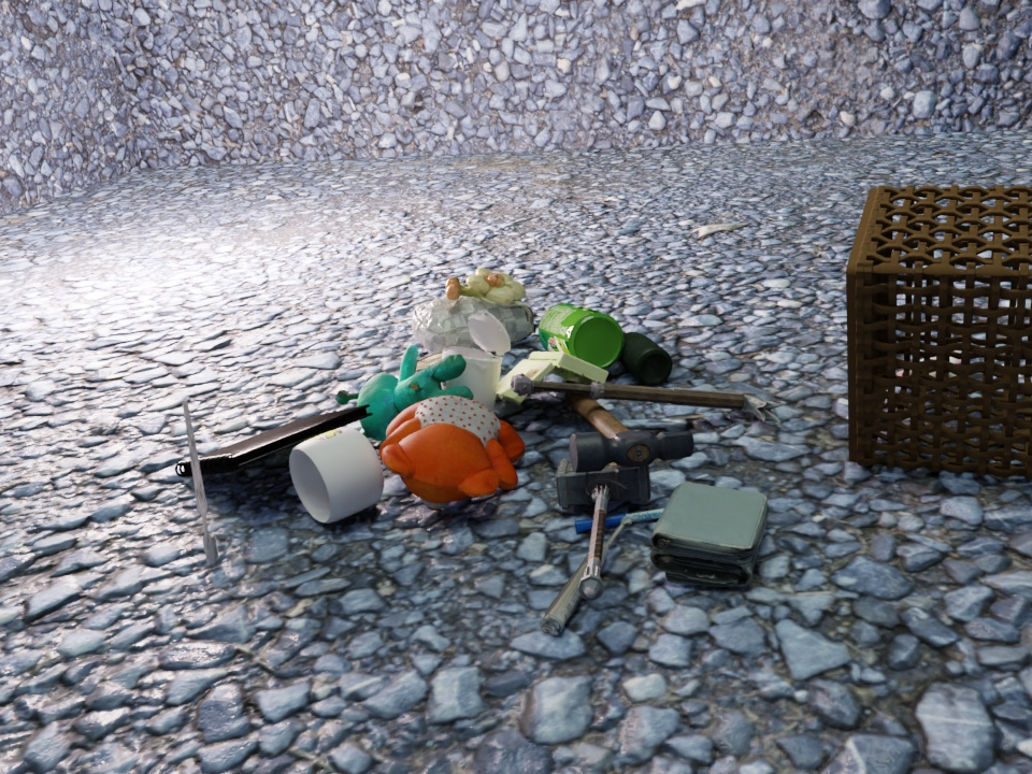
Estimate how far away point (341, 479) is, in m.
1.051
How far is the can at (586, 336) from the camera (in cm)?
140.2
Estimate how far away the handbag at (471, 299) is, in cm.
150.3
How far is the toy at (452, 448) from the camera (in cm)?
110.1
